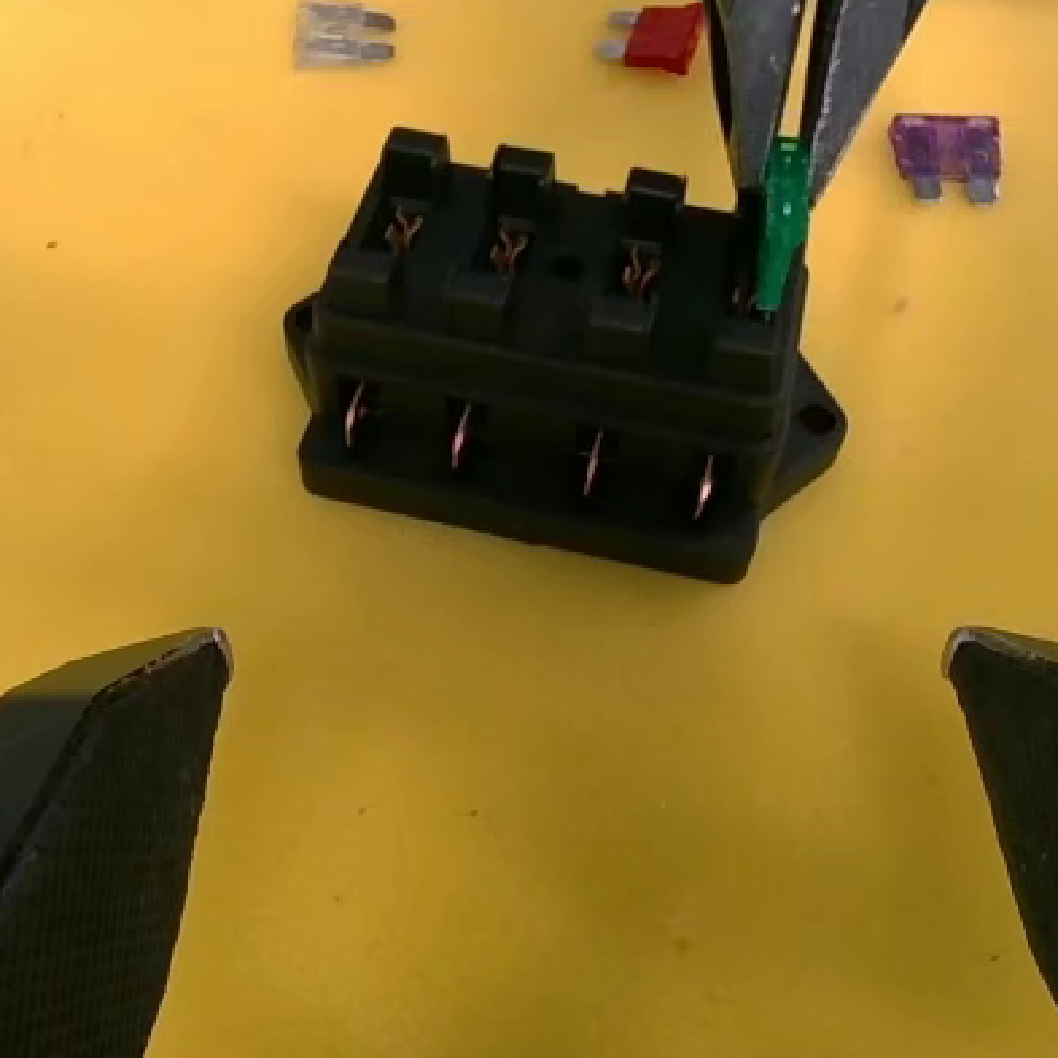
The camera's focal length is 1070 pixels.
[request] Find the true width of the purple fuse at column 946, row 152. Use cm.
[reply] Around 2.0 centimeters, I'd say.
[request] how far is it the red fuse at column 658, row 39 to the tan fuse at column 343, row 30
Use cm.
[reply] 6.3 centimeters or so.
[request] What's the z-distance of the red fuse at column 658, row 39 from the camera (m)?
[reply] 0.208 meters from the camera.
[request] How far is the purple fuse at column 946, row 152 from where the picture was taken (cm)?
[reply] Maybe 19.3 centimeters.
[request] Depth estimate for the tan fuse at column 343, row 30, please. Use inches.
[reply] Its depth is about 8.3 inches.
